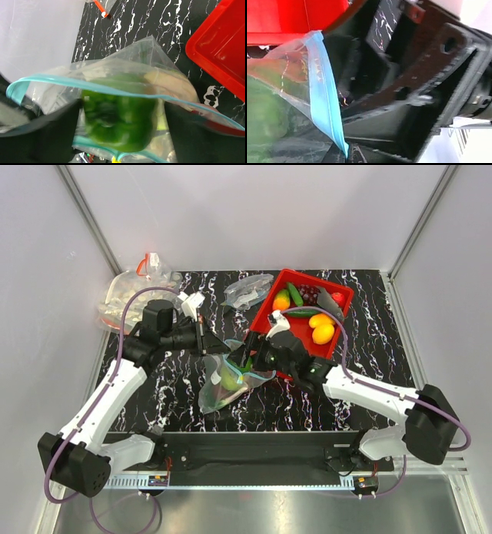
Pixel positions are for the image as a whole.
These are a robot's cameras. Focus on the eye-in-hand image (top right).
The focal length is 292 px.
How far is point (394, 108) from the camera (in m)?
0.155
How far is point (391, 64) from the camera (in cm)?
20.9
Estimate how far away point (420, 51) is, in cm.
17.9
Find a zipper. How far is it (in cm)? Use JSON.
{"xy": [326, 93], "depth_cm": 13.8}
